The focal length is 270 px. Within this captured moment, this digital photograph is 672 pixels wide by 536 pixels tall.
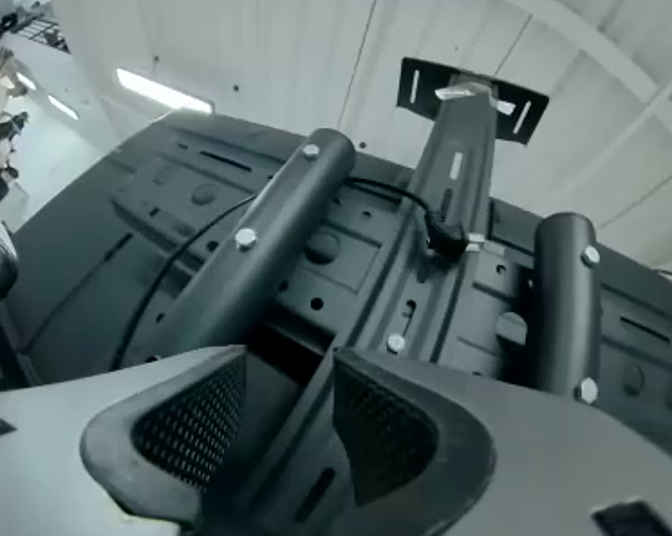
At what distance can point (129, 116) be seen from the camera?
2662mm

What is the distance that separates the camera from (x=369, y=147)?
6.202 ft

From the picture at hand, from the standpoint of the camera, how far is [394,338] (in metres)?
0.182

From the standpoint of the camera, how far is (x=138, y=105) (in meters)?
2.432

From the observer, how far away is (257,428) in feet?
0.637

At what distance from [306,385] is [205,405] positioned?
0.150 metres

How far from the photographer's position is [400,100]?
18.33 inches

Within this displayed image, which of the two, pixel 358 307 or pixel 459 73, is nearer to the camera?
pixel 358 307

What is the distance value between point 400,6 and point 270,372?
5.288 feet

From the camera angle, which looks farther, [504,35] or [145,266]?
[504,35]

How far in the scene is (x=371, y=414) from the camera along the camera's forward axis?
84mm

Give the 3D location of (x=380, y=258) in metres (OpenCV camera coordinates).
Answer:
(0.033, -0.006, 0.210)

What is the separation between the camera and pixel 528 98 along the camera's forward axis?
1.185 ft

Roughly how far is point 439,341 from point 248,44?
2.161 meters

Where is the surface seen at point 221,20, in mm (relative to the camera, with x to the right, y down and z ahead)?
(-763, -1725, 1333)

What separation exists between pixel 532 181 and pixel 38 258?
2194 millimetres

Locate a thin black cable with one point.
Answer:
[447, 221]

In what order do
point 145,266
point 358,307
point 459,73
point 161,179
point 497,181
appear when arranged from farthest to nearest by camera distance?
point 497,181 → point 459,73 → point 145,266 → point 161,179 → point 358,307
